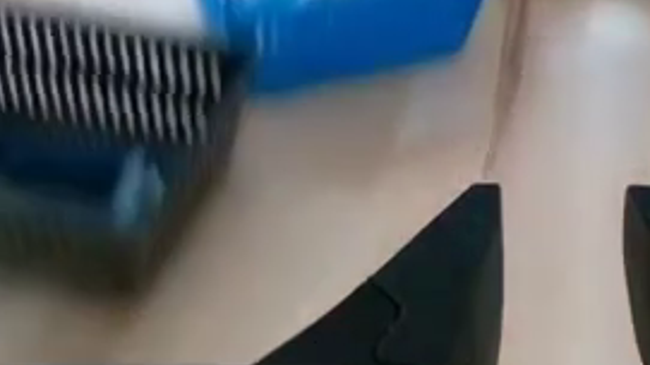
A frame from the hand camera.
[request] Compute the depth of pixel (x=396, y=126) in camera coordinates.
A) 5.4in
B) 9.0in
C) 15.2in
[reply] C) 15.2in
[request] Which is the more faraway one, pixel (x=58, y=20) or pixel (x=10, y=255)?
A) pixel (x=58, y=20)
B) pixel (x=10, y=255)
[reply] A) pixel (x=58, y=20)
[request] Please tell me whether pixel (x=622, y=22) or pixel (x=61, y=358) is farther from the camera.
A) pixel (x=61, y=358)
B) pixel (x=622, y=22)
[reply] B) pixel (x=622, y=22)
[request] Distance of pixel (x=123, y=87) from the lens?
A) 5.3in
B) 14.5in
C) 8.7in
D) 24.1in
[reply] B) 14.5in
